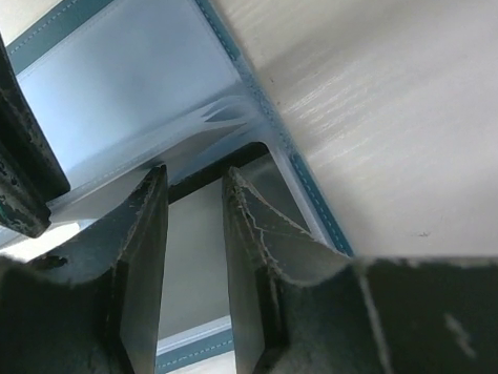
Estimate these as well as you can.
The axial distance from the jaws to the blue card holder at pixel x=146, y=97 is 4 centimeters.
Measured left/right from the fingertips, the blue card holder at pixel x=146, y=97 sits 2 centimeters to the left.
